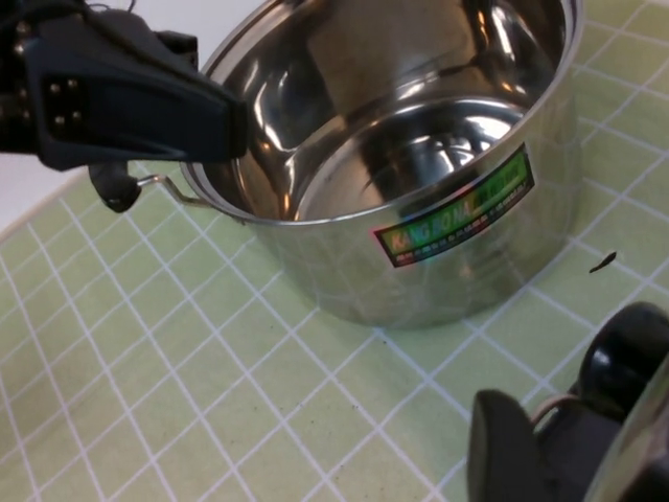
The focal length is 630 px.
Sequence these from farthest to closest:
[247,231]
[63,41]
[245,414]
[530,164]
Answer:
[247,231] > [245,414] > [530,164] > [63,41]

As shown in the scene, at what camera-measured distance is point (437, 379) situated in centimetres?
36.4

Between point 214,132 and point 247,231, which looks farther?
point 247,231

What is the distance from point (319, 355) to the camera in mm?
407

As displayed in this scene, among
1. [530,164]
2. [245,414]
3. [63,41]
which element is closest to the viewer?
[63,41]

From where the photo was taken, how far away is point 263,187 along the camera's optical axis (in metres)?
0.447

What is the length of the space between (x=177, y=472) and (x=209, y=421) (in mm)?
36

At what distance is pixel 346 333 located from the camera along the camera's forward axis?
409mm

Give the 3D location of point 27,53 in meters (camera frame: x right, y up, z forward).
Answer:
(-0.099, 0.068, 0.207)

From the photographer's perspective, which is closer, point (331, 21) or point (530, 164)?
point (530, 164)

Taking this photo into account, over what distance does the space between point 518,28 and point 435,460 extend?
26.3 centimetres

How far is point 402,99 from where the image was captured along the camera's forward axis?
476 millimetres

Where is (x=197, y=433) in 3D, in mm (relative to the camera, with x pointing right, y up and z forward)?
(-88, -109, 413)

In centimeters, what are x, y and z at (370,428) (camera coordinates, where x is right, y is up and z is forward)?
(2.2, -9.4, 36.3)

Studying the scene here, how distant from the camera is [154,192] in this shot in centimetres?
59.2

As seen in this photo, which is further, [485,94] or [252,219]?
[485,94]

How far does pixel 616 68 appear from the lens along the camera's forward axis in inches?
18.41

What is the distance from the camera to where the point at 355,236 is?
0.307 metres

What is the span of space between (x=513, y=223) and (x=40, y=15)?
0.232 metres

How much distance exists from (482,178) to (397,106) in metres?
0.201

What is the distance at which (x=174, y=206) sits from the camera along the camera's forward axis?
568 millimetres

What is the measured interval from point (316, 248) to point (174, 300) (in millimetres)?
211

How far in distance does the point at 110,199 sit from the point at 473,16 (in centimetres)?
25.7
